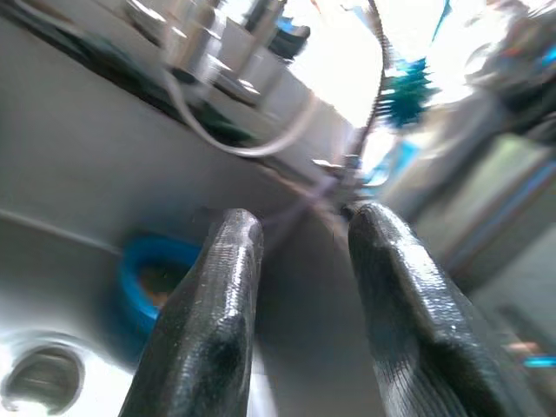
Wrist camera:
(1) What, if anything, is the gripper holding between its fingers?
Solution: The gripper does not appear to be holding anything, as its fingers are apart with no object between them.
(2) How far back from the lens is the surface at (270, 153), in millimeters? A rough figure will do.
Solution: 486 mm
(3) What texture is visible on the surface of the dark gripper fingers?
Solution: Fine ridges with a shiny finish
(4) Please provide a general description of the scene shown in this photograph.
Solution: The photograph shows the inside of a grey sink with a round metal drain and a blue, round-rimmed container near it. Two dark gripper fingers extend into the view from the bottom. Above the sink are a looped pale hose or cable, a teal bristled item and a blurred, brightly lit background.
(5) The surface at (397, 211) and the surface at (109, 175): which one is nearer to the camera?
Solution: the surface at (109, 175)
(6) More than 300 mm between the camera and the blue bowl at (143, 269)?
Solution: yep
